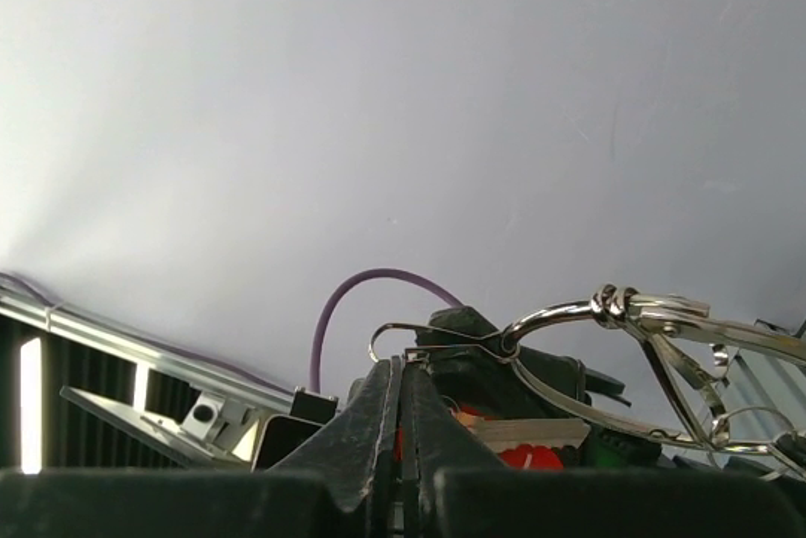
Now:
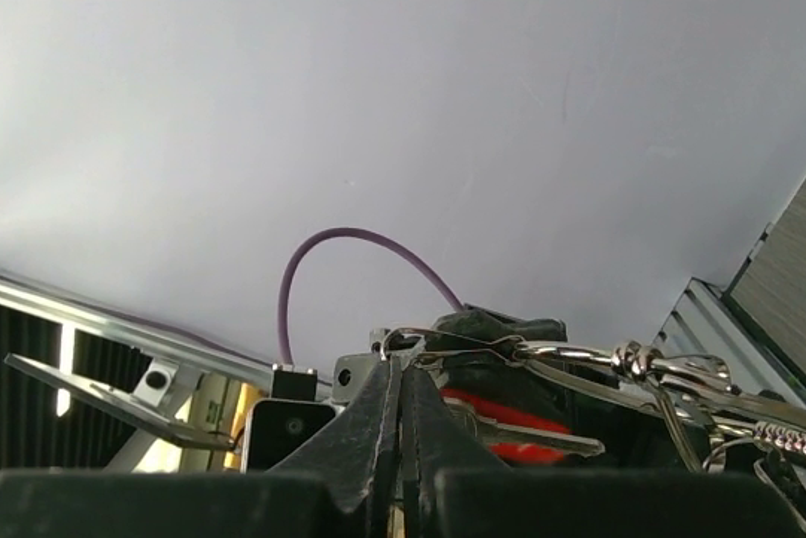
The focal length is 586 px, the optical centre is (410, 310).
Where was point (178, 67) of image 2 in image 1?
[227, 113]
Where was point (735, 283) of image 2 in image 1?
[805, 328]
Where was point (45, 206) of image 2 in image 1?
[106, 245]
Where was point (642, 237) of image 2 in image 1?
[699, 277]
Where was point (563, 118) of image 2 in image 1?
[611, 154]
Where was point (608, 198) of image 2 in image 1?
[661, 236]
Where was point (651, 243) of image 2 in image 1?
[710, 283]
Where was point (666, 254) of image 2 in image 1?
[727, 295]
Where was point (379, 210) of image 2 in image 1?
[421, 249]
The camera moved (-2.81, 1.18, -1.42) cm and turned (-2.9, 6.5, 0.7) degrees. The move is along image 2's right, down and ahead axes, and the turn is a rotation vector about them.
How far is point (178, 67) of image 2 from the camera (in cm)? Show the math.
In image 1: (227, 113)
Lens distortion: small
Corrected for the turn = (227, 113) rotated by (2.9, -6.5, -0.7) degrees = (144, 73)
Shift in x = 144 - 178 = -34 px
Pixels from centre = 144 - 410 = -266 px
Depth = (focal length * move right - pixels from centre * move ahead) / shift = (586 * (-2.81) - (-266) * (-1.42)) / (-34) = (-1646.66 - 377.72) / (-34) = -2024.38 / (-34) = 59.5 cm
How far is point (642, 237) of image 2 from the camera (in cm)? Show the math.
In image 1: (699, 277)
Lens distortion: small
Corrected for the turn = (699, 277) rotated by (2.9, -6.5, -0.7) degrees = (621, 246)
Shift in x = 621 - 642 = -21 px
Pixels from centre = 621 - 410 = 211 px
Depth = (focal length * move right - pixels from centre * move ahead) / shift = (586 * (-2.81) - 211 * (-1.42)) / (-21) = (-1646.66 - (-299.62)) / (-21) = -1347.04 / (-21) = 64.1 cm
